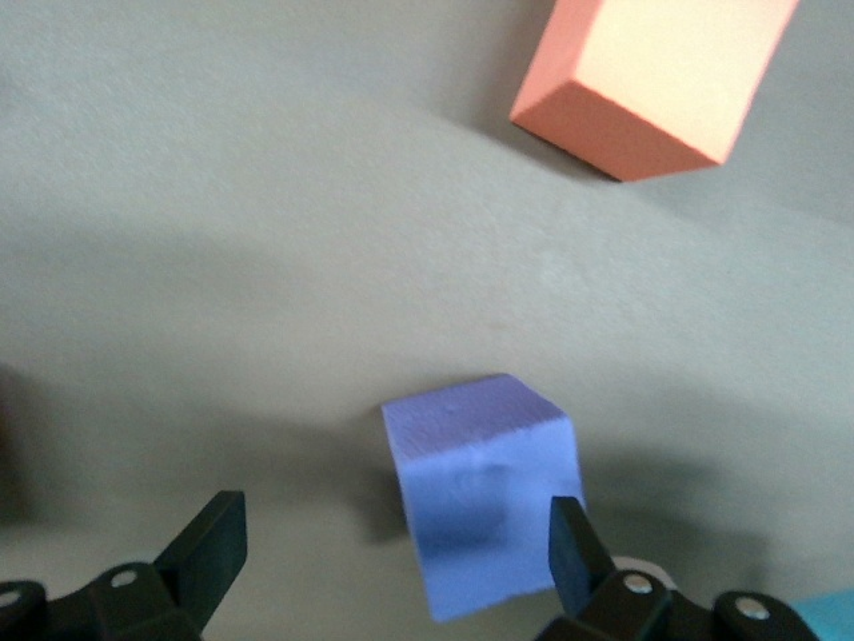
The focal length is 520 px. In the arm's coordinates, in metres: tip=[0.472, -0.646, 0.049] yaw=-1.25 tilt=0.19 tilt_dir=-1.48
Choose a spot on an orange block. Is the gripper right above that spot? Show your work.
Orange block: pixel (654, 80)
Spot straight below the gripper: (381, 455)
Offset right in the image ≈ 0.082 m
Offset up in the image ≈ 0.135 m
Image right, in the arm's axes = (cos(yaw), sin(yaw)) = (cos(-1.25), sin(-1.25)) = (0.315, -0.949)
Image up, in the arm's axes = (-sin(yaw), cos(yaw)) = (0.949, 0.315)
Move = offset right × image right + offset up × image up = 0.082 × (0.315, -0.949) + 0.135 × (0.949, 0.315) = (0.154, -0.035) m
New position = tip + move = (0.472, -0.646) + (0.154, -0.035) = (0.626, -0.681) m
Distance to move = √(0.154² + (-0.035)²) = 0.158 m
Lined up (within 0.02 m)? 0.158 ≥ 0.02, so no
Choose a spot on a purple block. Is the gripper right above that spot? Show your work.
Purple block: pixel (482, 508)
Spot straight below the gripper: (381, 455)
Offset right in the image ≈ 0.025 m
Offset up in the image ≈ 0.005 m (measured in the arm's xy plane; from this camera angle, the point appears below the landing spot)
Image right, in the arm's axes = (cos(yaw), sin(yaw)) = (cos(-1.25), sin(-1.25)) = (0.315, -0.949)
Image up, in the arm's axes = (-sin(yaw), cos(yaw)) = (0.949, 0.315)
Move = offset right × image right + offset up × image up = 0.025 × (0.315, -0.949) + 0.005 × (0.949, 0.315) = (0.013, -0.022) m
New position = tip + move = (0.472, -0.646) + (0.013, -0.022) = (0.485, -0.668) m
Distance to move = √(0.013² + (-0.022)²) = 0.026 m
Lined up (within 0.02 m)? 0.026 ≥ 0.02, so no
